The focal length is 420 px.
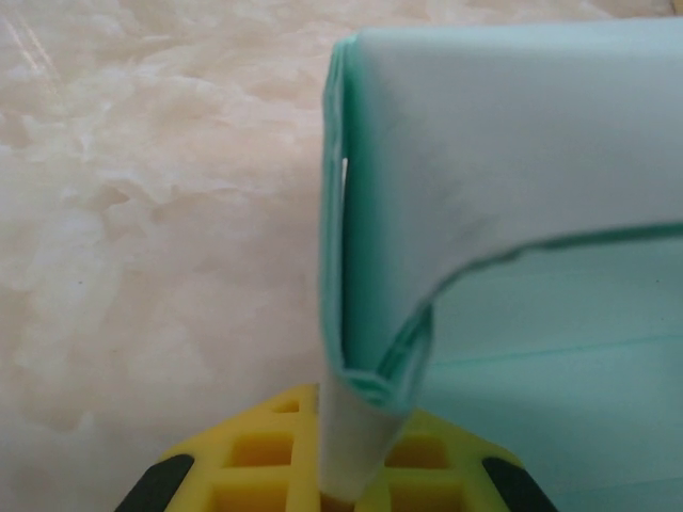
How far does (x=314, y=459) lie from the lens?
0.205ft

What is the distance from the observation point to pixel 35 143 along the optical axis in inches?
6.89

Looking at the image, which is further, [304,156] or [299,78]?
[299,78]

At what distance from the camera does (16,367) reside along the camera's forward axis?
12.6 cm

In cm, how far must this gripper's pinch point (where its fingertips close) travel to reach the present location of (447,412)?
4.5

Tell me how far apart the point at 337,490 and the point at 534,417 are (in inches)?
3.46

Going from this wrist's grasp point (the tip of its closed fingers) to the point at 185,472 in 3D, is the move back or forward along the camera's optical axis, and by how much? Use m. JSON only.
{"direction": "back", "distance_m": 0.035}

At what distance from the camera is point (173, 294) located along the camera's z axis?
0.14 m

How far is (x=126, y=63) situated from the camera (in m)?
0.20

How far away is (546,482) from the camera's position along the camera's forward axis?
11.3cm

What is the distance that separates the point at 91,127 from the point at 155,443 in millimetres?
139

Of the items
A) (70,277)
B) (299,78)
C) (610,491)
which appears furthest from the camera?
(299,78)

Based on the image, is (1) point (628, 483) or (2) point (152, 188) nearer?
(1) point (628, 483)

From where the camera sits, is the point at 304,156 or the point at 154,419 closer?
the point at 154,419

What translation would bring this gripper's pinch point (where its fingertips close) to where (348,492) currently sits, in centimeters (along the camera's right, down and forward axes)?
(0.1, -0.2, -3.7)

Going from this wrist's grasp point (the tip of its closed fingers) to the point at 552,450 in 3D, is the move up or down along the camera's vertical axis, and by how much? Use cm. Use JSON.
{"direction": "down", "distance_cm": 2.0}

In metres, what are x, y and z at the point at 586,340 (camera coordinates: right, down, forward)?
(0.081, 0.026, 0.134)

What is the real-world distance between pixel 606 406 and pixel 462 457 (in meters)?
0.09

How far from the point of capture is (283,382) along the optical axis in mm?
128

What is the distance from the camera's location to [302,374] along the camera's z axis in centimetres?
12.9

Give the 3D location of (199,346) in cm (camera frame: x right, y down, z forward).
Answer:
(-4.3, 2.7, 13.2)

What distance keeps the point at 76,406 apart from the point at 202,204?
0.262 feet

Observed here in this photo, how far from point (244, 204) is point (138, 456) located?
0.09 meters

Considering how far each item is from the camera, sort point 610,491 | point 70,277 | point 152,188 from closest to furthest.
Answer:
point 610,491 → point 70,277 → point 152,188

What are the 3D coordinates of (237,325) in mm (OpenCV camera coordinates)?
(-31, 22, 136)

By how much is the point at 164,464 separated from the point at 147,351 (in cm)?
7.8

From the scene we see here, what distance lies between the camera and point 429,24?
0.24m
